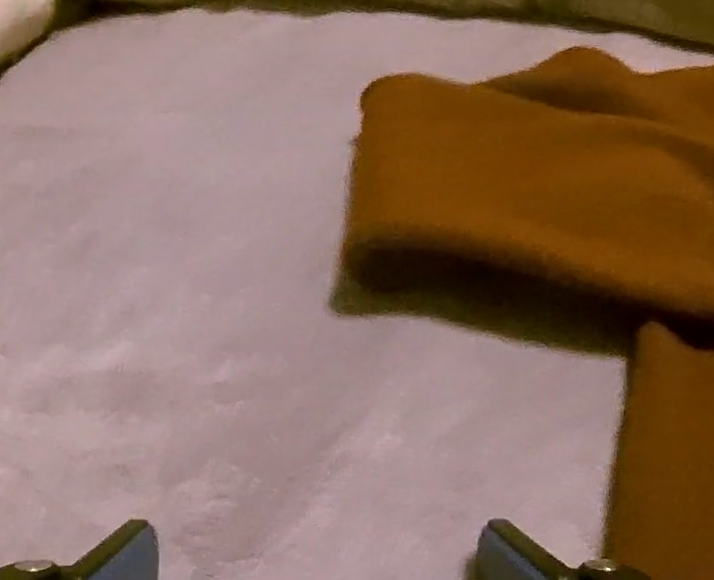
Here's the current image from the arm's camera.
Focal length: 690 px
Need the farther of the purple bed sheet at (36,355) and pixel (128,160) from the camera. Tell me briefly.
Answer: Farther: pixel (128,160)
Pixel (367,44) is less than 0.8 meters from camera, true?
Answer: Yep
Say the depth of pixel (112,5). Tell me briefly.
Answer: Close to 0.596 meters.
